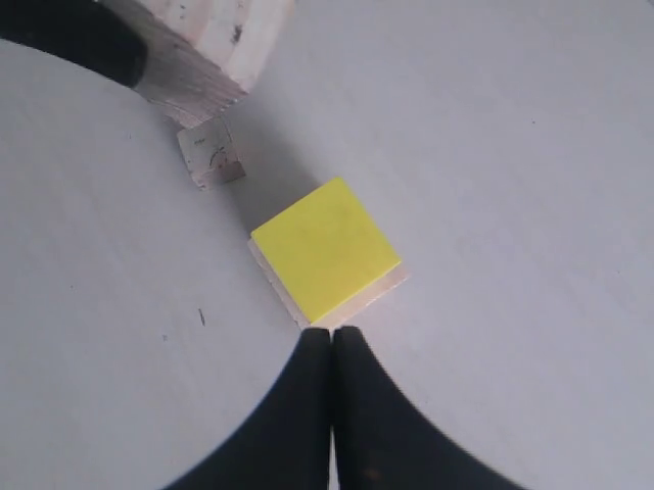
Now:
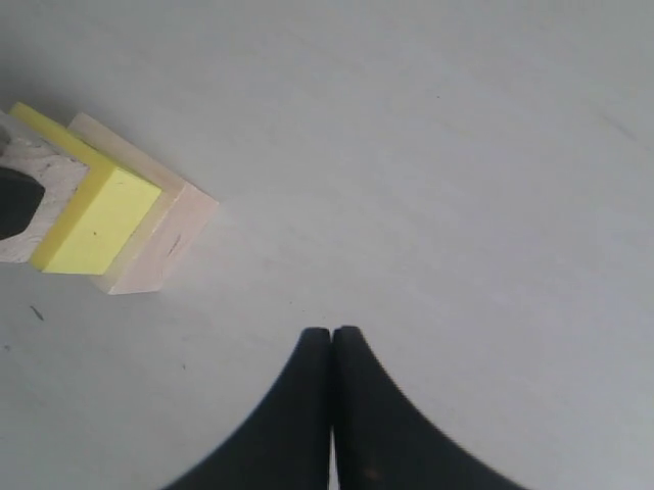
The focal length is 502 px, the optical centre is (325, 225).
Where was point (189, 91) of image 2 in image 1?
[401, 179]
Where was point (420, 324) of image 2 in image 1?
[537, 469]
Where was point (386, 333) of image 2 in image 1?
[503, 465]
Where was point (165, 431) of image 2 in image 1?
hidden
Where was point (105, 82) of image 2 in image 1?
[334, 144]
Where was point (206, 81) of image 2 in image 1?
[419, 176]
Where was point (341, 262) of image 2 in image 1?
[484, 383]
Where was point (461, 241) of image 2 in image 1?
[599, 408]
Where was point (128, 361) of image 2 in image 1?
[264, 393]
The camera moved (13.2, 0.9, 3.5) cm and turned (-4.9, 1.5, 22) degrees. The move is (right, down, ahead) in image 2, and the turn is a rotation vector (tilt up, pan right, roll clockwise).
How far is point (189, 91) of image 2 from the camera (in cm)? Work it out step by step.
Same point in image 1: (401, 179)
Lens distortion: small
Without the rotation = (401, 179) rotated by (4.9, -1.5, -22) degrees = (358, 113)
Disparity in x = 358 - 189 = 169 px
Pixels from centre = 358 - 325 = 33 px
Depth = (focal length * move right - pixels from centre * move ahead) / disparity = (502 * 13.2 - 33 * 3.5) / 169 = (6626.4 - 115.5) / 169 = 6510.9 / 169 = 38.5 cm
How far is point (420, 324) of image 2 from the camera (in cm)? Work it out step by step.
Same point in image 1: (537, 469)
Lens distortion: small
Without the rotation = (537, 469) rotated by (4.9, -1.5, -22) degrees = (581, 327)
Disparity in x = 581 - 420 = 161 px
Pixels from centre = 581 - 325 = 256 px
Depth = (focal length * move right - pixels from centre * move ahead) / disparity = (502 * 13.2 - 256 * 3.5) / 161 = (6626.4 - 896) / 161 = 5730.4 / 161 = 35.6 cm
